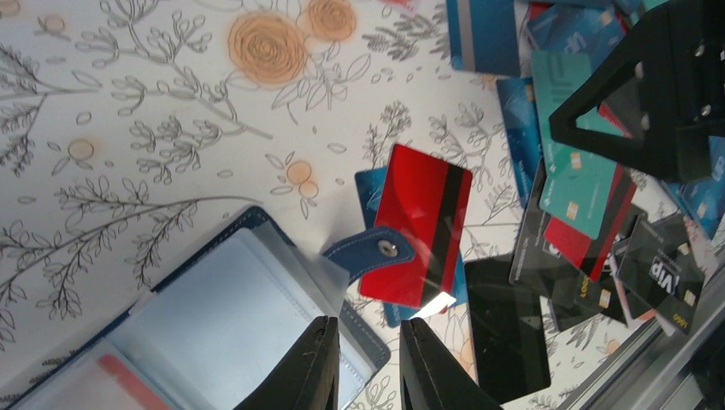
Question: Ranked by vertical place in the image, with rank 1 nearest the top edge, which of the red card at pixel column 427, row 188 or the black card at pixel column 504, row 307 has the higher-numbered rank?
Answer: The black card.

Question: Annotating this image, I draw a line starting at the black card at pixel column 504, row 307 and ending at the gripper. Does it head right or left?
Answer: Left.

